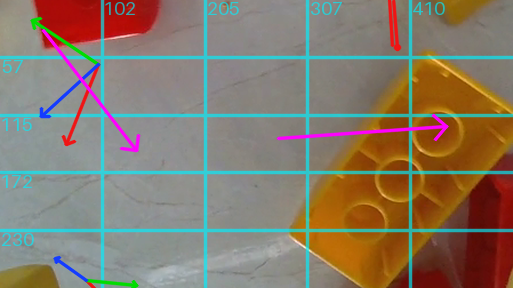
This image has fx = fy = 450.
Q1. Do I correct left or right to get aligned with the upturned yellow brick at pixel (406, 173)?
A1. right

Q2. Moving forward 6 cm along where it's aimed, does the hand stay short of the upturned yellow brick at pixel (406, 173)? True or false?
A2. false

